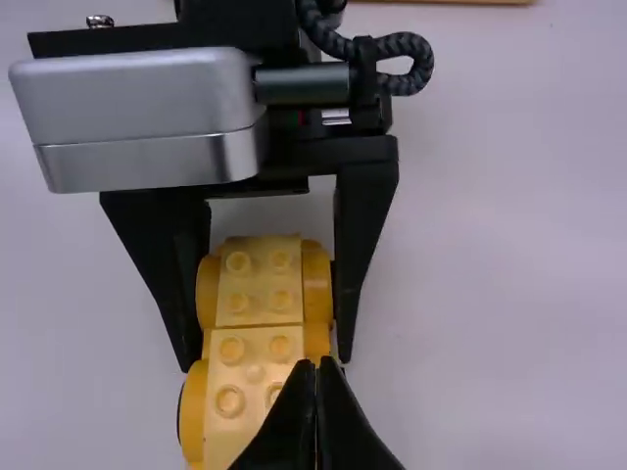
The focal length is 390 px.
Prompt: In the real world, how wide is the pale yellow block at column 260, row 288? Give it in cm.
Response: 3.1 centimetres.

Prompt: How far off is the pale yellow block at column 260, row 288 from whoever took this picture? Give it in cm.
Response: 14.6 centimetres.

